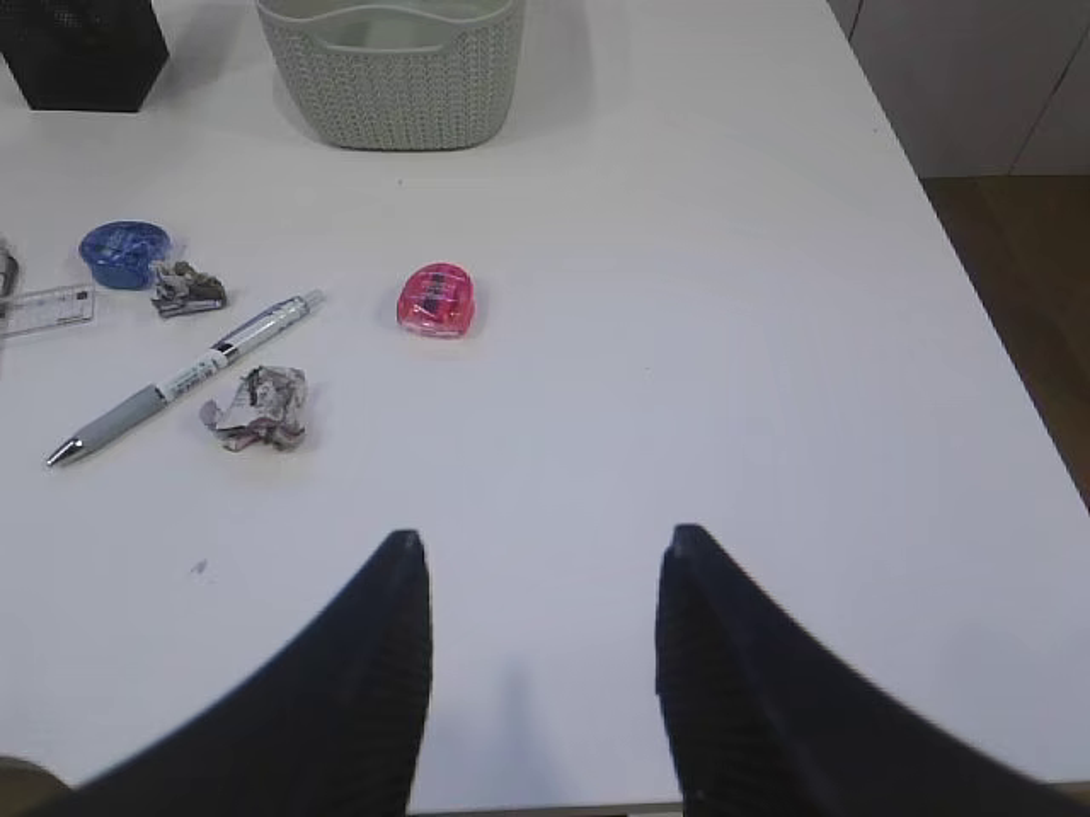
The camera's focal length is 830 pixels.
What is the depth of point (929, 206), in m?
0.502
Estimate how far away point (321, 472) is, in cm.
38.1
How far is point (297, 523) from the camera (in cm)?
36.5
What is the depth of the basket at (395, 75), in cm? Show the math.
True span ≈ 13.4 cm
Edge pixels: (283, 75), (515, 75)
Span in the image = 515 − 283 = 232 px
Distance = focal length × true span / span in the image = 830 × 13.4 / 232 = 47.9 cm
